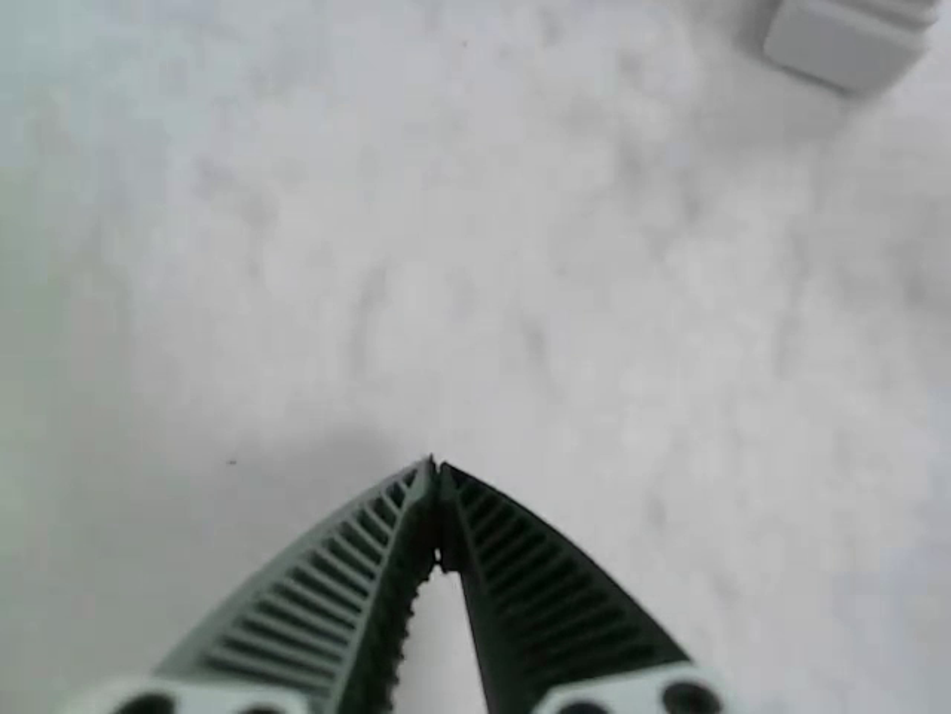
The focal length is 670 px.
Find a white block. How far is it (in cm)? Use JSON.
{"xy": [846, 34], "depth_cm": 12.6}
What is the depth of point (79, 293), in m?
0.129
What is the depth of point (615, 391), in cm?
12.7
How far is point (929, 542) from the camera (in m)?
0.125
